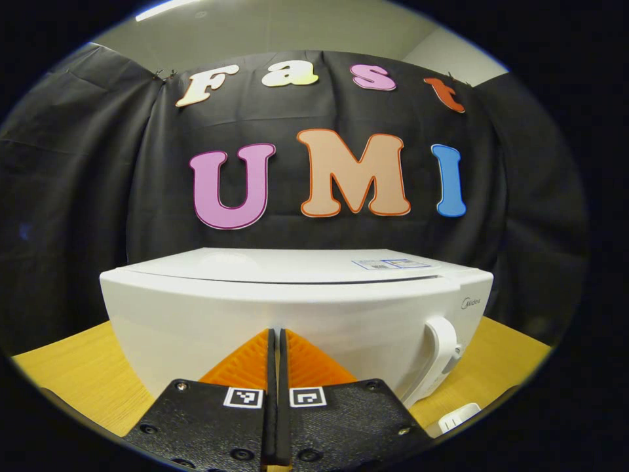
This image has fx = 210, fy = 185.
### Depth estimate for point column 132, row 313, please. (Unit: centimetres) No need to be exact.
Estimated at 12 cm.

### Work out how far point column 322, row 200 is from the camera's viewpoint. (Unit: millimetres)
Somewhere near 565 mm.

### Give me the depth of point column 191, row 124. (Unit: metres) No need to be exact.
It's 0.59 m away.

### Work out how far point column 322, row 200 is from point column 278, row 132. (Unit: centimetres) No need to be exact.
Close to 28 cm.

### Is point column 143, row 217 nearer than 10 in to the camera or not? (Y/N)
N

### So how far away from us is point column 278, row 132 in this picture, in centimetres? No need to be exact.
That's 57 cm.

